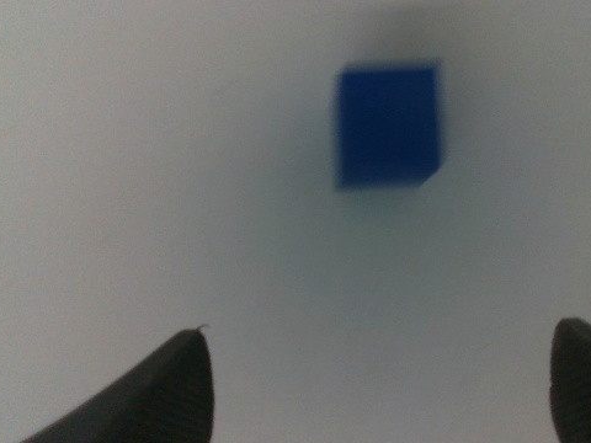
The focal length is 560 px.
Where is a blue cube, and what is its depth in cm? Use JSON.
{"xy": [389, 121], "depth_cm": 26.7}
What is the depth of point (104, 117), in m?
0.307
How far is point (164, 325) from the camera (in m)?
0.299
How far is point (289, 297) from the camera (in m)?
0.307
